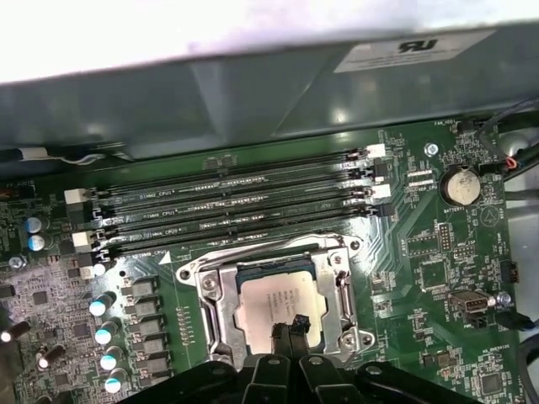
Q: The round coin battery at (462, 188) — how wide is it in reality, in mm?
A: That'd be about 23 mm.
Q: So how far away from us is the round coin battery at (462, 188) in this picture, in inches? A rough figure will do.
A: About 7 in from the camera.
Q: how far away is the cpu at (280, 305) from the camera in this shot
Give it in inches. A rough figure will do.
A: 7 in.
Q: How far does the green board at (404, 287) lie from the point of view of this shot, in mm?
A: The depth is 194 mm.
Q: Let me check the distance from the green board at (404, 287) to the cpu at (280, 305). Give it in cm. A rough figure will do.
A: About 8 cm, straight-line.
